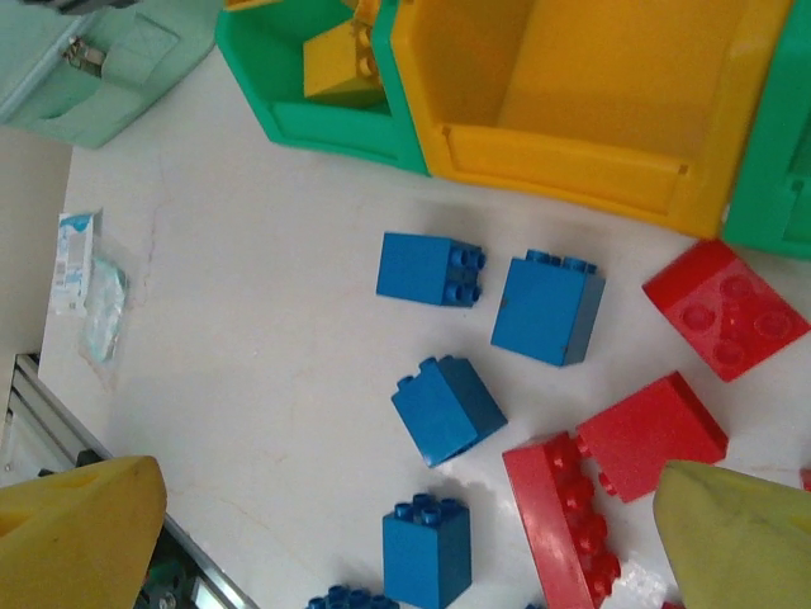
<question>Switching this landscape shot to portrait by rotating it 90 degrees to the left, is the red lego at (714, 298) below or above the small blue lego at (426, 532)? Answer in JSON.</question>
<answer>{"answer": "above"}</answer>
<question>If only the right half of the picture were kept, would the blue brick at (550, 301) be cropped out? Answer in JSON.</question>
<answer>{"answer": "no"}</answer>
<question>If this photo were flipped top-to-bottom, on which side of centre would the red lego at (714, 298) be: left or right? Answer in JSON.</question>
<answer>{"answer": "right"}</answer>
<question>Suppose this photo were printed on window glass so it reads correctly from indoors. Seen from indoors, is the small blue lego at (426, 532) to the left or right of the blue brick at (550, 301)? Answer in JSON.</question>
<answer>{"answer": "left"}</answer>
